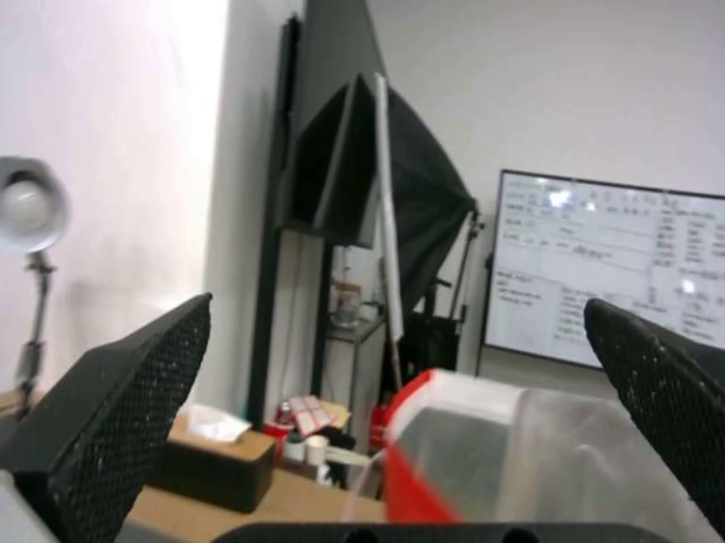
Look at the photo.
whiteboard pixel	x=603, y=265
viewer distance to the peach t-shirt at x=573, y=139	peach t-shirt not found
